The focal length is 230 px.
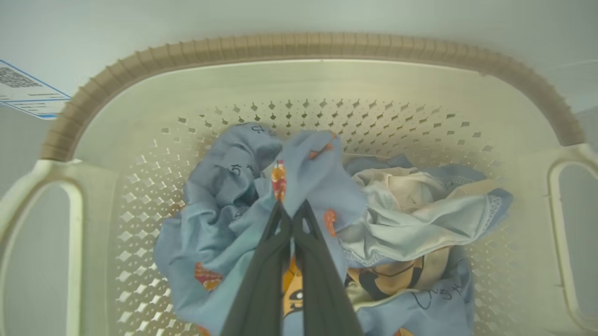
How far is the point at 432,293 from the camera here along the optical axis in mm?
152

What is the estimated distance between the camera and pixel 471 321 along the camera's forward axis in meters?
0.159

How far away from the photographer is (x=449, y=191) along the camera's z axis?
0.161m

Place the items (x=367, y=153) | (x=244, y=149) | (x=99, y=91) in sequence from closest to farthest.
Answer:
1. (x=99, y=91)
2. (x=244, y=149)
3. (x=367, y=153)

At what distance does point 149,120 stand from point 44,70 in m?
0.063

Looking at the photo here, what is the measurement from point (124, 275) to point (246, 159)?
12.0cm

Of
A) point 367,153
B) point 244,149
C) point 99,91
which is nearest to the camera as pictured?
point 99,91

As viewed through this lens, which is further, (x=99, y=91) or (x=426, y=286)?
(x=426, y=286)

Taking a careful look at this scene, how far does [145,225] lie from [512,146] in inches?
10.60

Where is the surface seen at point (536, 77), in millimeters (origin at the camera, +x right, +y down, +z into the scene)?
(131, -46, 118)

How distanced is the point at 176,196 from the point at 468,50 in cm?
25.0

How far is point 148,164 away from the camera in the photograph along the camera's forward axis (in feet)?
0.545

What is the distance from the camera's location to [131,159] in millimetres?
149

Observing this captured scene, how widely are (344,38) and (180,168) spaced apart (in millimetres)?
167

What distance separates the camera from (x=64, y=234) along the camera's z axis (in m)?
0.117

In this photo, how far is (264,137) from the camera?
6.35 inches

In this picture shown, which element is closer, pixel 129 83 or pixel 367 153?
pixel 129 83

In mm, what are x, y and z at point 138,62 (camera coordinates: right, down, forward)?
(-79, -49, 112)

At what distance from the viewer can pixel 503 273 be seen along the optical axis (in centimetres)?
15.4

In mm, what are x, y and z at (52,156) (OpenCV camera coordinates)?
(-117, -2, 104)

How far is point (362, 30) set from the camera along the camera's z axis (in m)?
0.117

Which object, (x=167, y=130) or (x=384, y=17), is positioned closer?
(x=384, y=17)

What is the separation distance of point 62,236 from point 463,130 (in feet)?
0.851
